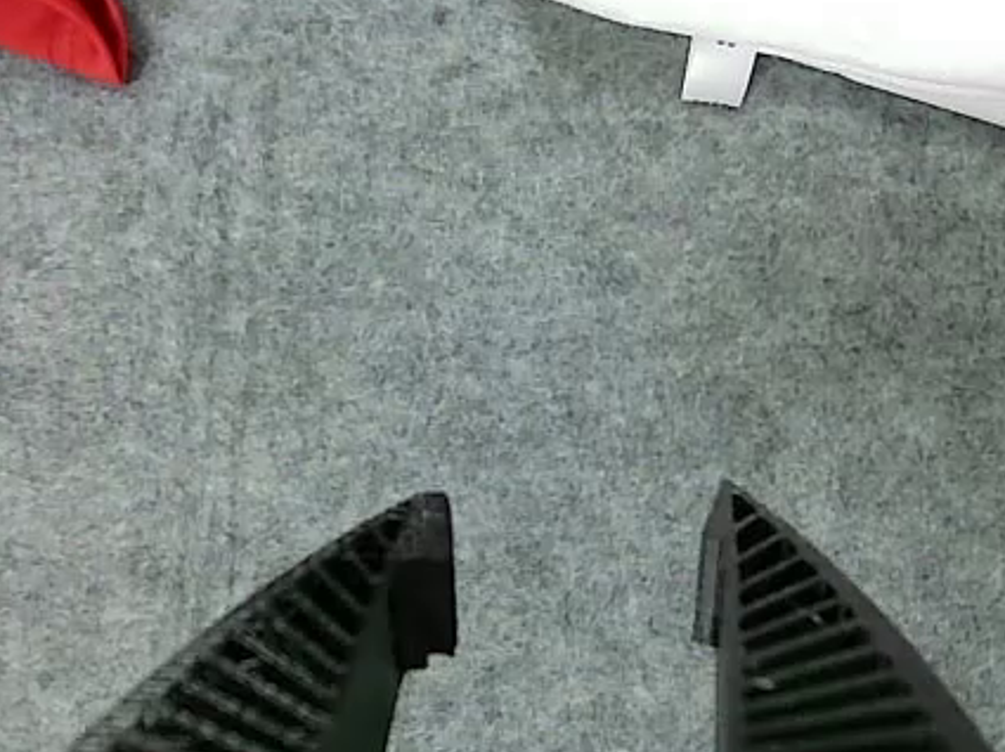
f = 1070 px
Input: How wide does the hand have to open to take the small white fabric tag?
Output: Approx. 1.4 centimeters.
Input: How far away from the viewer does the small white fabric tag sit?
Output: Approx. 24.3 centimeters.
